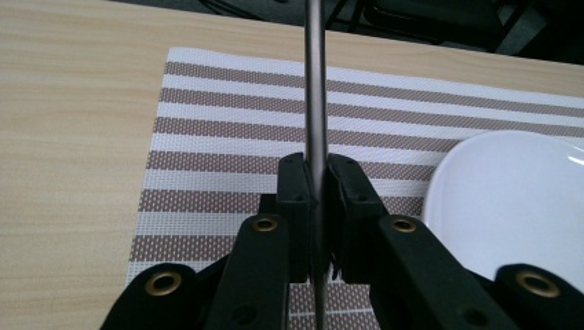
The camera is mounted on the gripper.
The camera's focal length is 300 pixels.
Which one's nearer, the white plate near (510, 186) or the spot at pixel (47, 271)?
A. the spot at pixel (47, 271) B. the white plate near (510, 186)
A

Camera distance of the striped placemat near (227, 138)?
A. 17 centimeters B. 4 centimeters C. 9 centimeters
A

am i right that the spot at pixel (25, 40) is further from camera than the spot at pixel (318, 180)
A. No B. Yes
B

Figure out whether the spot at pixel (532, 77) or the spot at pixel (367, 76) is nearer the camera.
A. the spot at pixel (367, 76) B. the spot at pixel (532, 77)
A

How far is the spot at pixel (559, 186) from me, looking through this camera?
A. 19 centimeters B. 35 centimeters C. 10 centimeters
A

